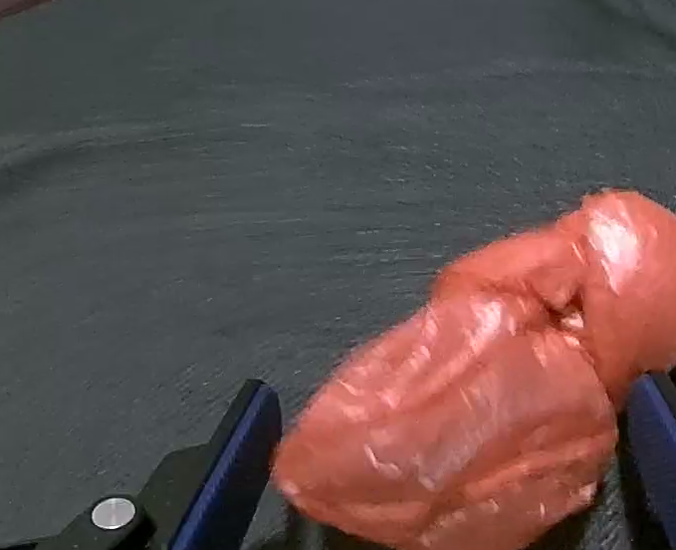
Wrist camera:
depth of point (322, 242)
18 cm, roughly.

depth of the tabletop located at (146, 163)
22 cm, roughly.

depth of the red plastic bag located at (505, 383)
10 cm, roughly.

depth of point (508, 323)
11 cm, roughly.

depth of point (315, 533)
13 cm, roughly.

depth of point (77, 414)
16 cm, roughly.

